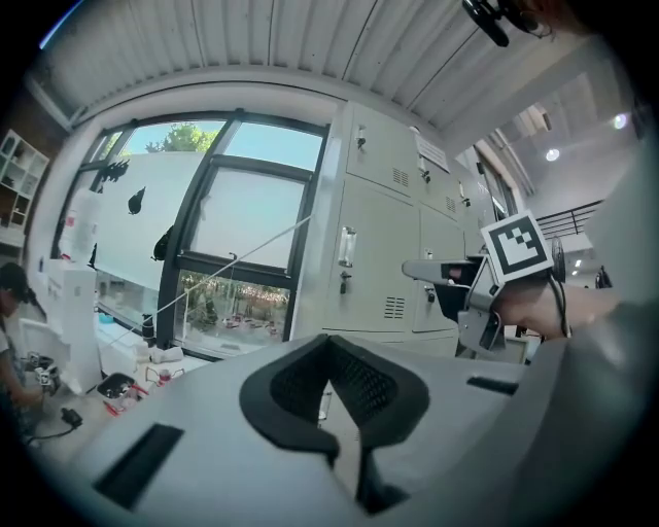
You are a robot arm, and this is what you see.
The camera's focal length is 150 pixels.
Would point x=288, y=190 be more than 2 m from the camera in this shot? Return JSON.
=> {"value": false}
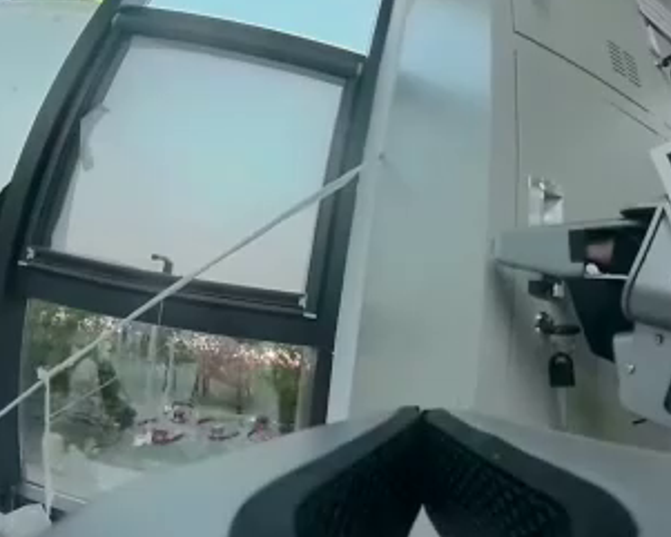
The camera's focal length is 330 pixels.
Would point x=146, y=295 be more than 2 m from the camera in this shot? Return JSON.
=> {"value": false}
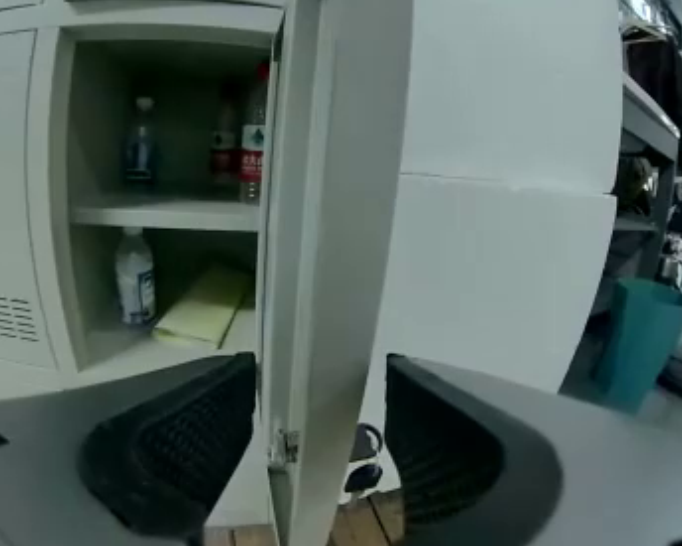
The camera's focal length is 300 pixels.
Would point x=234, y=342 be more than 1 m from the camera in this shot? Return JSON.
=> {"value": false}
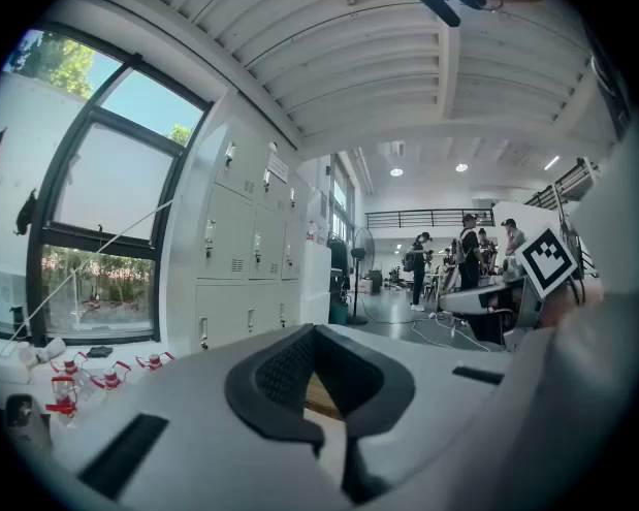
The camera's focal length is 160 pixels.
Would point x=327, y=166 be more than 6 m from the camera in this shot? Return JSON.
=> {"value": false}
